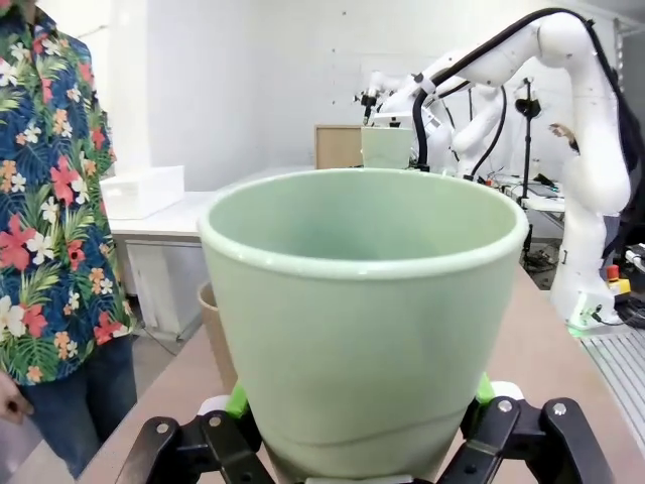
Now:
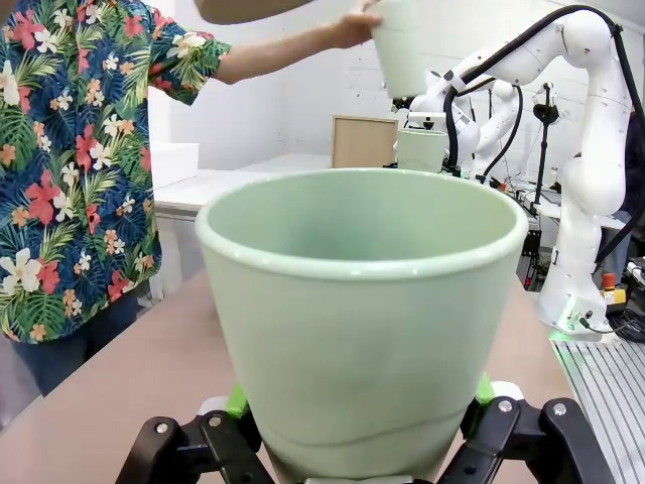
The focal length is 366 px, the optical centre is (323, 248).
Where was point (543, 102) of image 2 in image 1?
[525, 97]
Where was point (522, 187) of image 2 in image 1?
[507, 181]
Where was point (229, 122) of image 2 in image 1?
[208, 140]
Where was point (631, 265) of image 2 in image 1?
[630, 254]
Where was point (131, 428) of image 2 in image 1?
out of view
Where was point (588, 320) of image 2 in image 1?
[598, 314]
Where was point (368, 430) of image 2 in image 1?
moved
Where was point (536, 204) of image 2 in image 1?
[524, 198]
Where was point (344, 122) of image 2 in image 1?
[326, 131]
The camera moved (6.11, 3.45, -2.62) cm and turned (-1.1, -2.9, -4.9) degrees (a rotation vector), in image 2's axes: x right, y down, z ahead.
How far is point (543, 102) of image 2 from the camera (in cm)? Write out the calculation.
In image 1: (525, 97)
Lens distortion: too large to triangulate
Depth by eye ≈ 170.2 cm
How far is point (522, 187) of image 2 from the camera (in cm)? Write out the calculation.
In image 1: (507, 181)
Lens distortion: too large to triangulate
Depth by eye ≈ 237.8 cm
